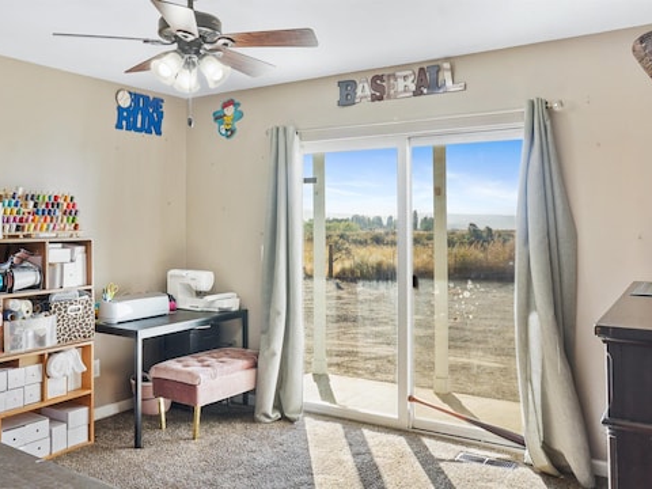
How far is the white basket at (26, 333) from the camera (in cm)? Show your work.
Endpoints: (3, 337), (56, 327)
Physical size ≈ 31.0 cm
Size in pixels = √((56 - 3)² + (337 - 327)²) = 54 px
Focal length ≈ 580 px
Distance from the camera = focal length × physical size / size in pixels = 580 × 31.0 / 54 = 333.0 cm
